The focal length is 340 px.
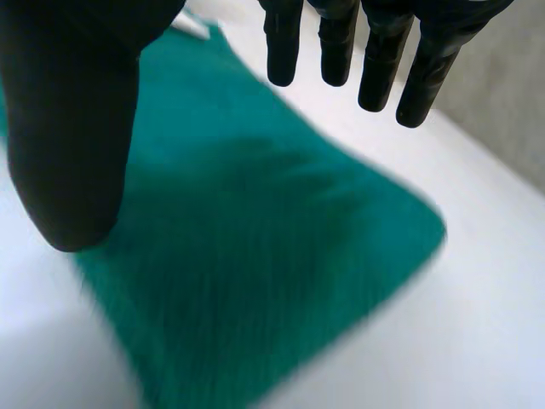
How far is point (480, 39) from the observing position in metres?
0.56

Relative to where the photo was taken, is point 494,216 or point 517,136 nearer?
point 494,216

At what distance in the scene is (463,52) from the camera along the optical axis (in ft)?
1.91

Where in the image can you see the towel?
(256, 272)

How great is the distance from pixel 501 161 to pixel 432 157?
0.21 metres

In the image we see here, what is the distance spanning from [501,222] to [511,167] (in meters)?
0.23

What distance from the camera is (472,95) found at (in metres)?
0.59

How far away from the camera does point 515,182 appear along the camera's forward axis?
20.74 inches

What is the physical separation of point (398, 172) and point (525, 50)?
0.35 meters

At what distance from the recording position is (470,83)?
0.58m

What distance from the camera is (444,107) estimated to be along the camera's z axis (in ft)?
2.04

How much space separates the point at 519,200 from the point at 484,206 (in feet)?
0.38

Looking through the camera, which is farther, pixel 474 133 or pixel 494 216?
pixel 474 133

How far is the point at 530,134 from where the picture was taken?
0.54 m

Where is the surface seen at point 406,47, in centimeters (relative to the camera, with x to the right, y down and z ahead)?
(26.7, -30.0, 64.7)

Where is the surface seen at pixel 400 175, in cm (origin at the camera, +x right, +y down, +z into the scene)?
(15.2, -3.0, 38.8)

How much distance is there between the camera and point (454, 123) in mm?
611
